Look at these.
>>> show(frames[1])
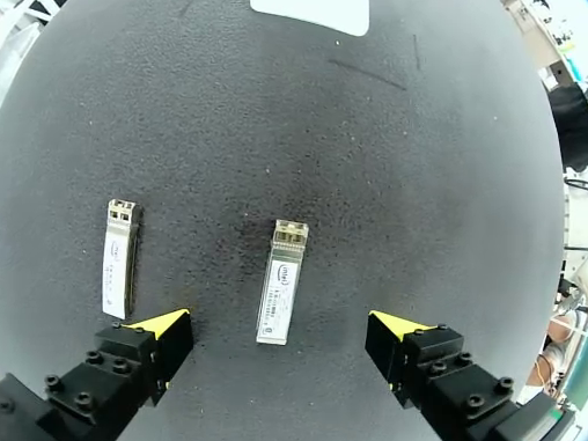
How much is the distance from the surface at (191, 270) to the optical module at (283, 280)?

Approximately 4.2 cm

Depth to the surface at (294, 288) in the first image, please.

Approximately 10.4 cm

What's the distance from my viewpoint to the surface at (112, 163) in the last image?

Approximately 9.7 cm

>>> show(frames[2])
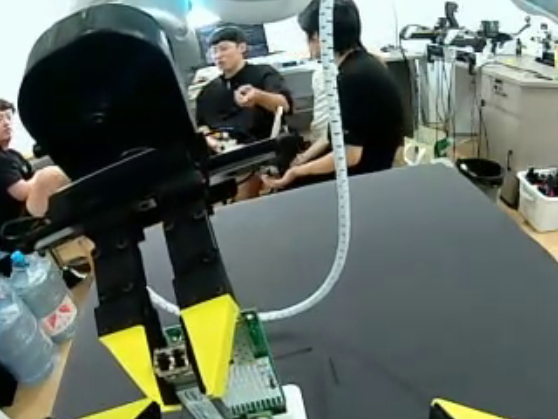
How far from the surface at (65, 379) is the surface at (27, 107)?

Approximately 40.9 cm

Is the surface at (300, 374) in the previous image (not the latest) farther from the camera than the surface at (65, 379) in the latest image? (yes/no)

No

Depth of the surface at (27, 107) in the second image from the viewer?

Approximately 11.8 cm

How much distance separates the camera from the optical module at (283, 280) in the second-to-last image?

Approximately 10.3 cm

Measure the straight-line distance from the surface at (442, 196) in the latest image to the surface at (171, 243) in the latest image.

Approximately 53.8 cm

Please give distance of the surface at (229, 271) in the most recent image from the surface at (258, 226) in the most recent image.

Approximately 11.6 cm

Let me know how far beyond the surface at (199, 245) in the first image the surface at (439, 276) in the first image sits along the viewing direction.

Approximately 2.3 cm

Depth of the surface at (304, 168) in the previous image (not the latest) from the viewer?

Approximately 11.4 cm

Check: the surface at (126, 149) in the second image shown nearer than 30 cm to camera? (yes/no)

Yes

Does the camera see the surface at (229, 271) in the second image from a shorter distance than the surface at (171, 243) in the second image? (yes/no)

No

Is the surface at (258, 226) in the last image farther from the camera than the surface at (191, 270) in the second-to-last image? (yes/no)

Yes

